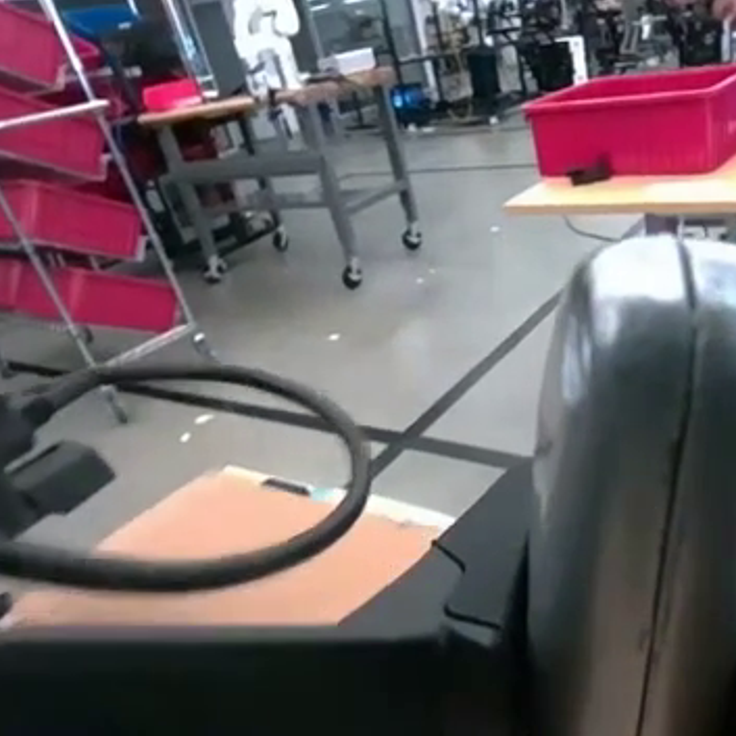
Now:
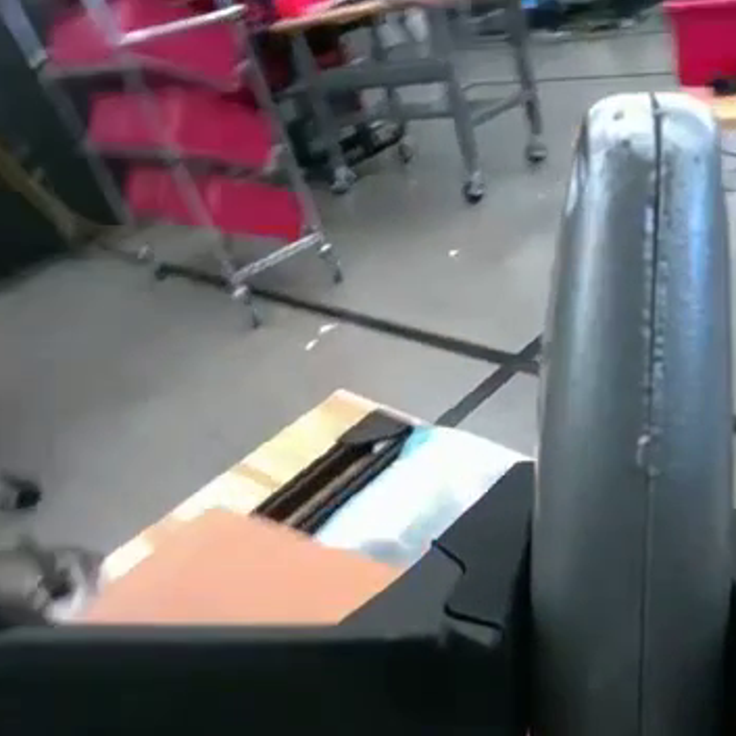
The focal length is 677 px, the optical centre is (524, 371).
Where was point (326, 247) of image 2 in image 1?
[199, 336]
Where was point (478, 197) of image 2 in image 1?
[357, 282]
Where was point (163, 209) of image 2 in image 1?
[14, 304]
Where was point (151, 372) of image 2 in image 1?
hidden
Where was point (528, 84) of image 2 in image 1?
[401, 175]
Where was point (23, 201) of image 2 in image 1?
out of view
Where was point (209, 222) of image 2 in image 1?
[67, 315]
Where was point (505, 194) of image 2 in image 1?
[384, 279]
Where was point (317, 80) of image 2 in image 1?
[185, 171]
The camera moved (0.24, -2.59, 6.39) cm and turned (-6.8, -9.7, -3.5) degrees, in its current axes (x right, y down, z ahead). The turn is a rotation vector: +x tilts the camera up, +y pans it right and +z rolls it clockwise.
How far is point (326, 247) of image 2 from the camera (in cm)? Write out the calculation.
In image 1: (199, 336)
Lens distortion: small
Corrected for the turn = (199, 336) rotated by (6.8, 9.7, 3.5) degrees = (332, 244)
Parallax in x = 332 - 326 = 6 px, too small to triangulate
Estimated depth ≈ 296.3 cm
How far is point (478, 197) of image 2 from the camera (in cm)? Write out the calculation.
In image 1: (357, 282)
Lens distortion: small
Corrected for the turn = (357, 282) rotated by (6.8, 9.7, 3.5) degrees = (481, 195)
Parallax in x = 481 - 478 = 3 px, too small to triangulate
Estimated depth ≈ 347.1 cm
